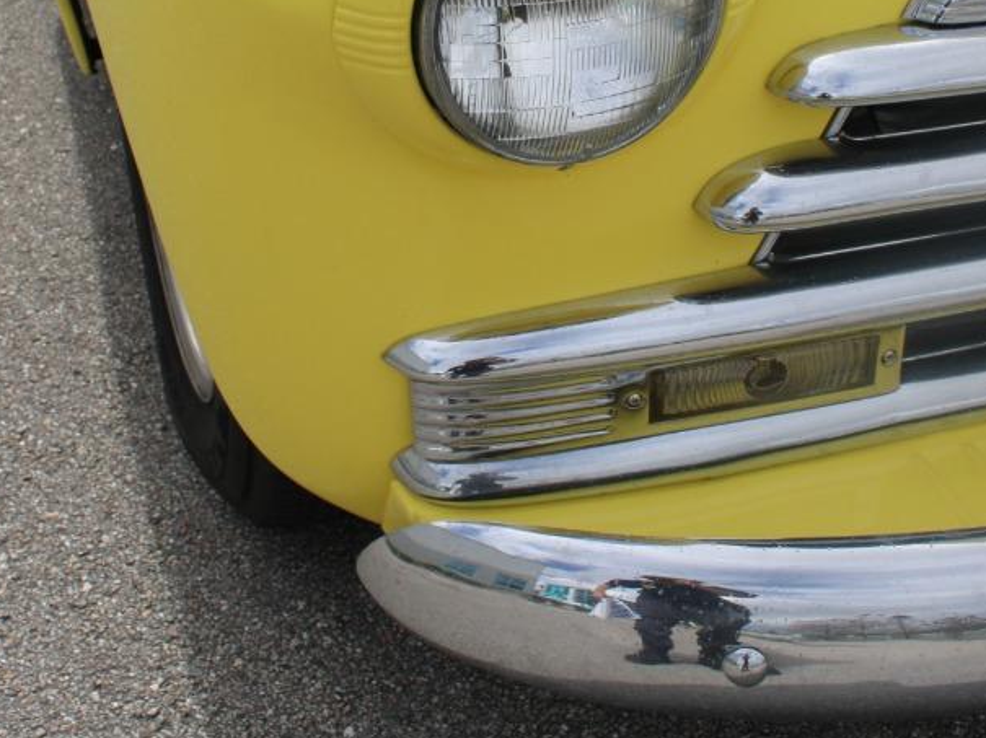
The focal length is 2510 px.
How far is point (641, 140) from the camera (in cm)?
138.1
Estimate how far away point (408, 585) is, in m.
1.431
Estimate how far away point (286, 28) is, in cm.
133.7
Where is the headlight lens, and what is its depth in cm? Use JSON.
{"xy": [571, 10], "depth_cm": 132.9}
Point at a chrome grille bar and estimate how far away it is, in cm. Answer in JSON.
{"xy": [827, 300], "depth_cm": 142.2}
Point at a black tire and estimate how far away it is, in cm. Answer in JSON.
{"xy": [211, 416], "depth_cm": 179.3}
